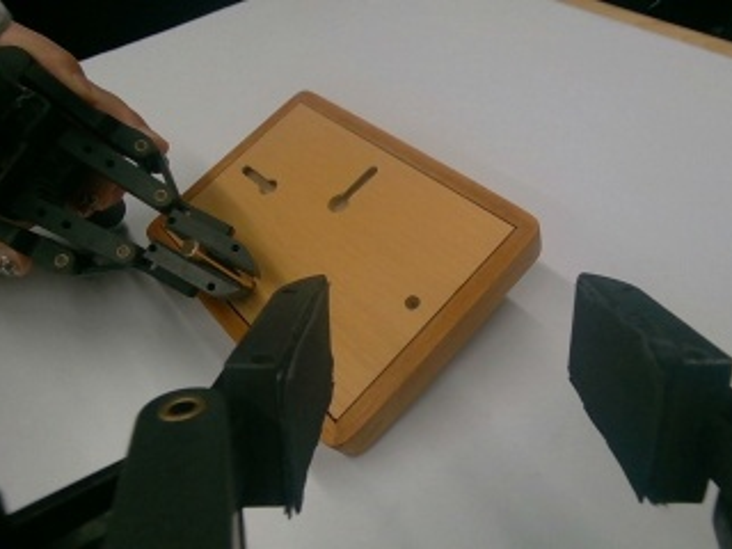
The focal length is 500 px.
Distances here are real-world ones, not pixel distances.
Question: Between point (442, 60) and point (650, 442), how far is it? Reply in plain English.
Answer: About 370 millimetres, straight-line.

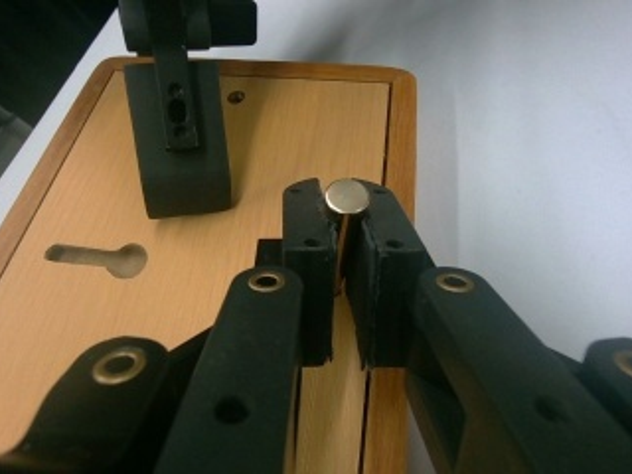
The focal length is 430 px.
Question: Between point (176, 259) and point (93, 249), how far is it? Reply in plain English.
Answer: About 25 millimetres, straight-line.

